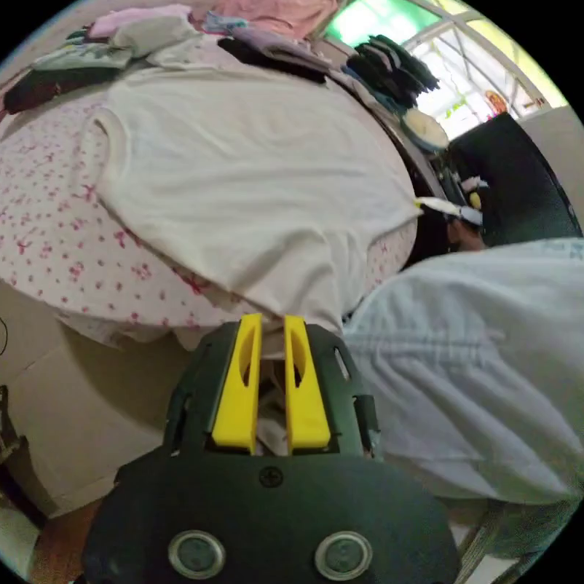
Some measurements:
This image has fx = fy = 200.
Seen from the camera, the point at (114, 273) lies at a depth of 6 inches.
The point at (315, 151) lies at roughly 13 inches from the camera.
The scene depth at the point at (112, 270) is 6 inches.
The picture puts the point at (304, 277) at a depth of 10 inches.
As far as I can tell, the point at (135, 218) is 6 inches from the camera.
